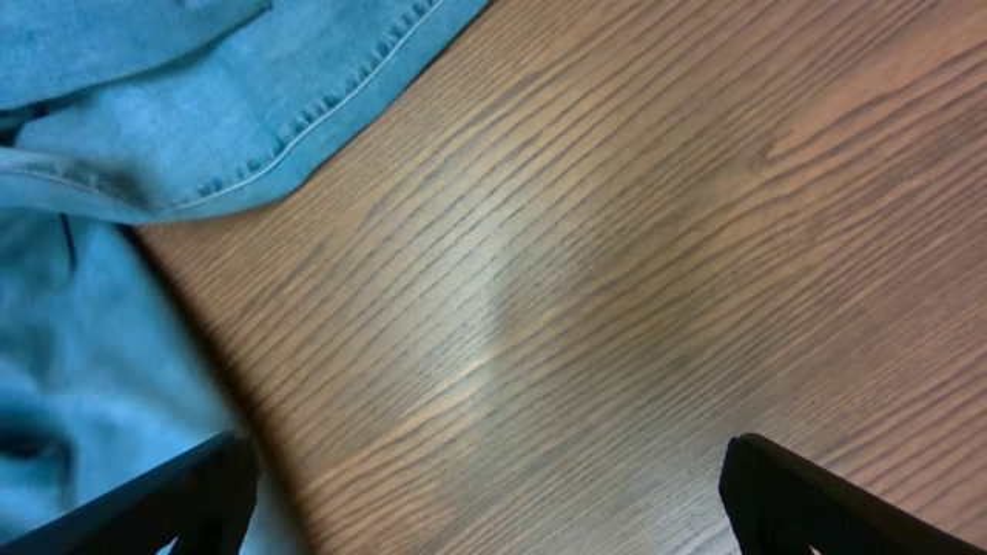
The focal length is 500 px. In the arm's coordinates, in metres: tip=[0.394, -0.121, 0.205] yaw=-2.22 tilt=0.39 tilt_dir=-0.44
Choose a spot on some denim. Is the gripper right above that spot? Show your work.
Denim: pixel (182, 102)
Where the gripper would land: (520, 317)
Error right in the picture ≈ -0.224 m
Error up in the picture ≈ 0.138 m
Picture right, in the arm's axes = (cos(yaw), sin(yaw)) = (cos(-2.22), sin(-2.22)) = (-0.605, -0.797)
Picture up, in the arm's axes = (-sin(yaw), cos(yaw)) = (0.797, -0.605)
Move = error right · picture right + error up · picture up = -0.224 · (-0.605, -0.797) + 0.138 · (0.797, -0.605) = (0.246, 0.095) m
Target = tip + move = (0.394, -0.121) + (0.246, 0.095) = (0.640, -0.026) m
Length of the move = √(0.246² + 0.095²) = 0.264 m
Lined up (within 0.02 m)? 0.264 ≥ 0.02, so no
